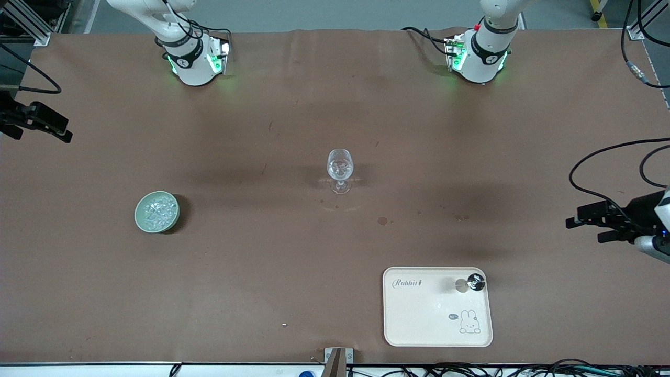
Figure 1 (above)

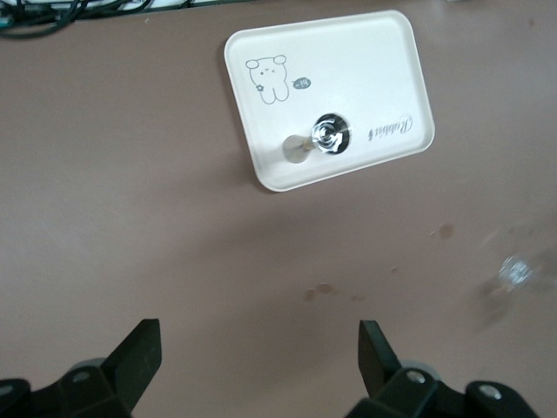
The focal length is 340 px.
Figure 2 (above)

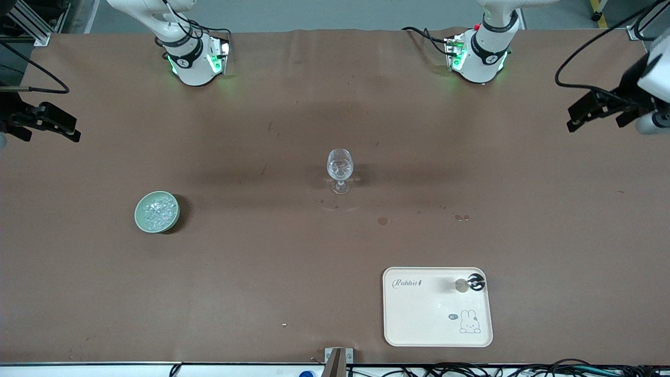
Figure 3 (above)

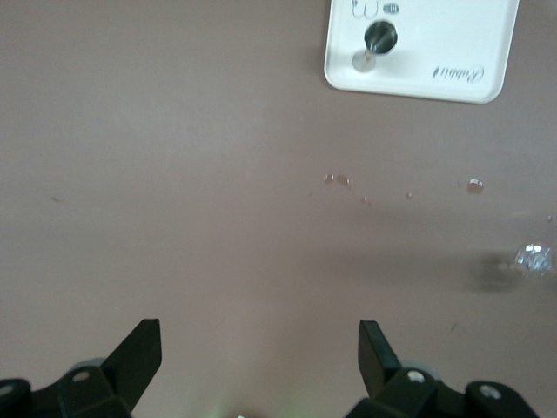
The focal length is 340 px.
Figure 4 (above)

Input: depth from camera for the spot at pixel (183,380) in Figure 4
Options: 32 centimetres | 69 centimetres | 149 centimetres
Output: 69 centimetres
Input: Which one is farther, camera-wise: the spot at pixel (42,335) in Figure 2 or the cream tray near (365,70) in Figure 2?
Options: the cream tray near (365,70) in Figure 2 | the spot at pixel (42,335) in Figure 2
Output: the cream tray near (365,70) in Figure 2
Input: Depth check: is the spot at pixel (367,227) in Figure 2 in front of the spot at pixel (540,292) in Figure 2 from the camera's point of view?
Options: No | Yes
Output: Yes
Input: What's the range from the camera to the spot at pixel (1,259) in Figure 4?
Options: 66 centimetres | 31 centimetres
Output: 66 centimetres
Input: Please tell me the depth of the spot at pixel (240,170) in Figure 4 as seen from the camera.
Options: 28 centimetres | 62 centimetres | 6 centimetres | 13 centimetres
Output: 62 centimetres
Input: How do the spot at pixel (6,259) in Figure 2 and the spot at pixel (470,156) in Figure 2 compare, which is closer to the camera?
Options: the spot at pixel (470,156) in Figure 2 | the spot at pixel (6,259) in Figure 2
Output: the spot at pixel (6,259) in Figure 2
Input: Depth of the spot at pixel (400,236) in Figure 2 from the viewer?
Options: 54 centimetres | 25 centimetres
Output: 54 centimetres
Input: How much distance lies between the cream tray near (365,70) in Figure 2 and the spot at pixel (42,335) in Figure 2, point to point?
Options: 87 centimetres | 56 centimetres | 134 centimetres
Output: 56 centimetres
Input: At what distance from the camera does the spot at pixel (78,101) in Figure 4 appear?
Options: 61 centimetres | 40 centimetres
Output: 61 centimetres
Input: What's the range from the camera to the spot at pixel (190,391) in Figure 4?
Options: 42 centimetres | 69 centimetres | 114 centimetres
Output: 69 centimetres
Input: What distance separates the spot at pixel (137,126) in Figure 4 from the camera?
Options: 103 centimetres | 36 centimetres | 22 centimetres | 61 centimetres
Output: 61 centimetres
